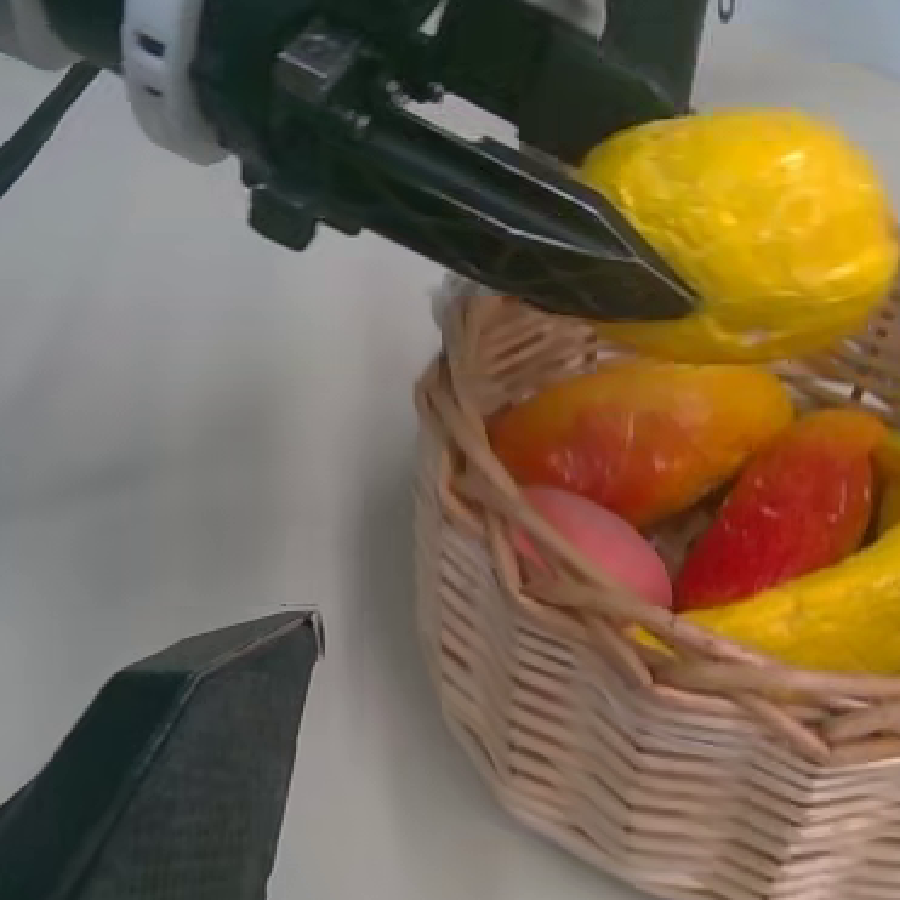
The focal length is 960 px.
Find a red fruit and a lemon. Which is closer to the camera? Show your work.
Red fruit: at (794, 517), depth ≈ 27.2 cm
Lemon: at (755, 202), depth ≈ 18.2 cm
Depths: 18.2 < 27.2
Closer: lemon
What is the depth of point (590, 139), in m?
0.224
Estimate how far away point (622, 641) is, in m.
0.188
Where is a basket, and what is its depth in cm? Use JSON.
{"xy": [755, 792], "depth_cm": 19.4}
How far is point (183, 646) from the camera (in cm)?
8.6
